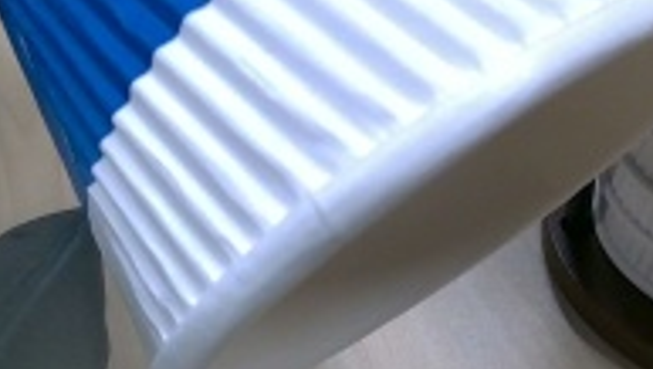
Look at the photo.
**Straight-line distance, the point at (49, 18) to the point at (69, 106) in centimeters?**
0.9 cm.

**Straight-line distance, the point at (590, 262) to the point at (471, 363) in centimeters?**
4.0 cm.

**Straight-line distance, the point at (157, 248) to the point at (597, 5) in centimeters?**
4.1 cm.

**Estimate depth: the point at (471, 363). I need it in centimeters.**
18.7 cm.

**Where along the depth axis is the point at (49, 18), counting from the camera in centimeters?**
7.5 cm.

